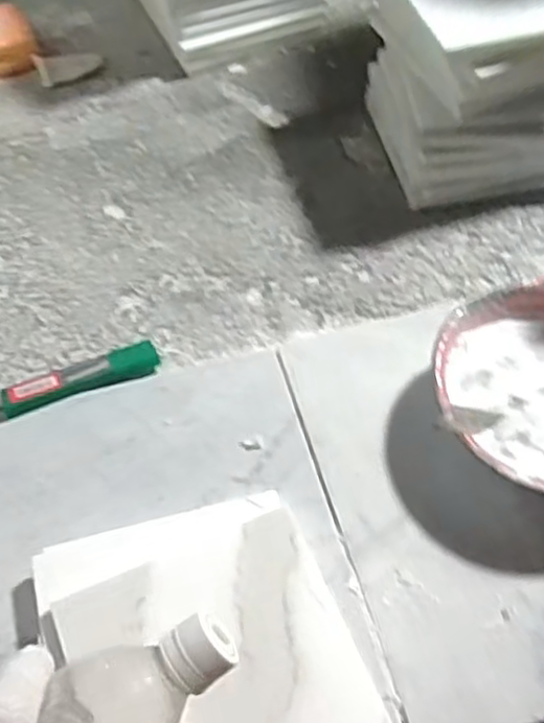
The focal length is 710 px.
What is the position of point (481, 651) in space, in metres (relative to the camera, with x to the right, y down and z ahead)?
(0.129, 0.179, 0.413)

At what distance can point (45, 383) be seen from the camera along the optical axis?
0.530 metres

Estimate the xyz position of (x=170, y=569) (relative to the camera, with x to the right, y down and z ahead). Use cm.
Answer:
(-6.2, 12.7, 42.2)

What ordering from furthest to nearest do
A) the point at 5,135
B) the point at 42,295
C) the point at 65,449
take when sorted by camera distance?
the point at 5,135, the point at 42,295, the point at 65,449

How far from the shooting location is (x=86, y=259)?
0.615 metres

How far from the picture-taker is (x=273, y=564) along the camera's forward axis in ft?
1.382

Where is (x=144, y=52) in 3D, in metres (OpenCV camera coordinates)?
(-0.126, -0.308, 0.766)

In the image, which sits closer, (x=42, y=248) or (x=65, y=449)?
(x=65, y=449)

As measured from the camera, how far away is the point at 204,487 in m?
0.485

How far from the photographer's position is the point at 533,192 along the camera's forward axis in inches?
24.97

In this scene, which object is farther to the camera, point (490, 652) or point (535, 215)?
point (535, 215)

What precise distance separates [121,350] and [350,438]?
184 mm

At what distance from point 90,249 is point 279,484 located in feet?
0.902

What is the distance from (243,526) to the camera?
1.431 ft

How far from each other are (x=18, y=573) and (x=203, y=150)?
41.6cm

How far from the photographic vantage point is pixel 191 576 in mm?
417

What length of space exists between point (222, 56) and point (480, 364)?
44.6 centimetres

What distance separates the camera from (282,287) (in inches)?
23.25

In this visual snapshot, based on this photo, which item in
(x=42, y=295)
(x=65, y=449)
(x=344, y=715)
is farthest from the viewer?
(x=42, y=295)

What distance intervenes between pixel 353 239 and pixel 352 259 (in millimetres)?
22

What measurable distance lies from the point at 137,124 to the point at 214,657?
54.7cm

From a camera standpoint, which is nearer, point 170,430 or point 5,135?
point 170,430

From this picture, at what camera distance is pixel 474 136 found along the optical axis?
605mm
